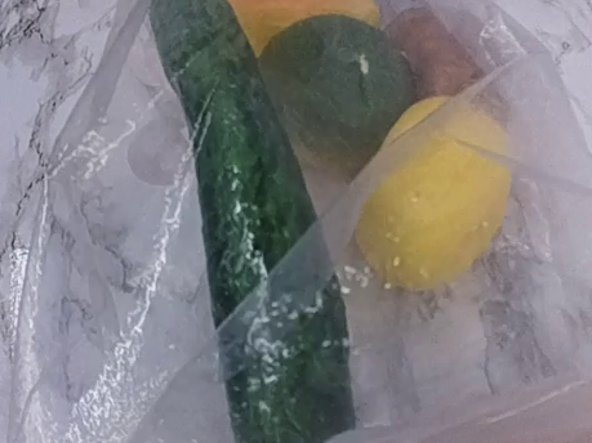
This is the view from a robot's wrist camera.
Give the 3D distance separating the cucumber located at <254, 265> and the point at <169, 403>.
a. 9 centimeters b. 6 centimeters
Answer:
a. 9 centimeters
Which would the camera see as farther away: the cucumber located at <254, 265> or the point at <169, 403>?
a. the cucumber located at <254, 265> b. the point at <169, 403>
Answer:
b. the point at <169, 403>
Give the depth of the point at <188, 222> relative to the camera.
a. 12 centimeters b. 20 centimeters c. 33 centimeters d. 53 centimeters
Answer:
b. 20 centimeters
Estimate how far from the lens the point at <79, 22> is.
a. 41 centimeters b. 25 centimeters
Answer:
b. 25 centimeters
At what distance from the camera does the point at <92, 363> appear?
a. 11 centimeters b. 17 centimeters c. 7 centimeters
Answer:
b. 17 centimeters
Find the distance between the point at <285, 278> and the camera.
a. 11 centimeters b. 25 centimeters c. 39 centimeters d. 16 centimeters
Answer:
a. 11 centimeters
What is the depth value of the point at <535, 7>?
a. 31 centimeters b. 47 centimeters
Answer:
a. 31 centimeters
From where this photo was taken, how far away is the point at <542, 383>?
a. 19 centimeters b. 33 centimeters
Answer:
a. 19 centimeters
